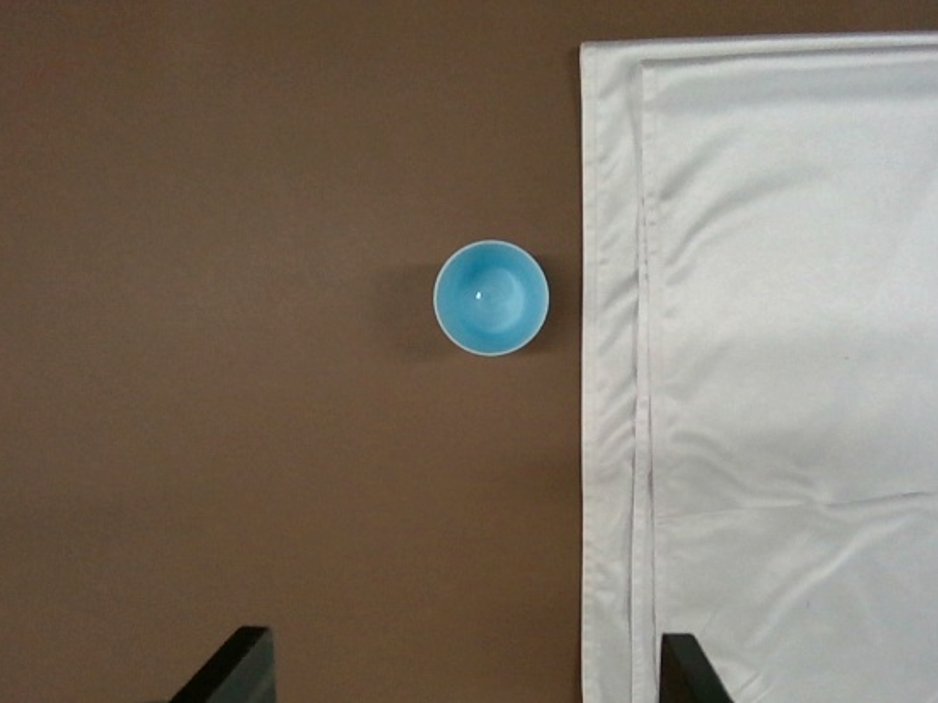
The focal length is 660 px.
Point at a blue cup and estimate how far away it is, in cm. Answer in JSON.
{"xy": [491, 292], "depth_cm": 51.7}
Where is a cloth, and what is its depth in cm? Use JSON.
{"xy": [816, 241], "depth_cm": 51.6}
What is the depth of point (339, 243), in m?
0.51
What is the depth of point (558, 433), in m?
0.54
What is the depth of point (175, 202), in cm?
50.2
